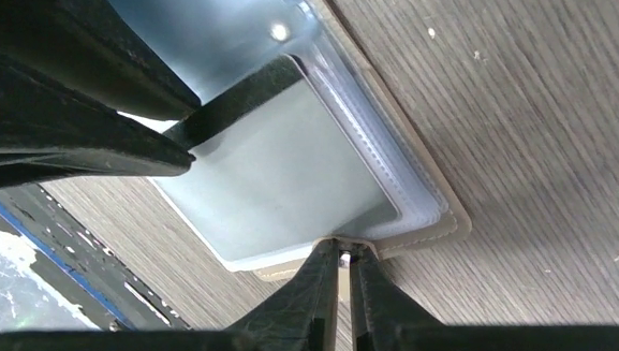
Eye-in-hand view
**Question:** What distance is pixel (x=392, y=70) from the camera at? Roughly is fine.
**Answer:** 12 cm

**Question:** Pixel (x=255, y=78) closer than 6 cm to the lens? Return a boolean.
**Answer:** false

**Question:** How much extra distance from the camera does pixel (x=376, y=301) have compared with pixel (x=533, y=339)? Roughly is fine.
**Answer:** 6 cm

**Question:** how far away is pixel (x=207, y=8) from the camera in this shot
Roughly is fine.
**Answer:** 13 cm

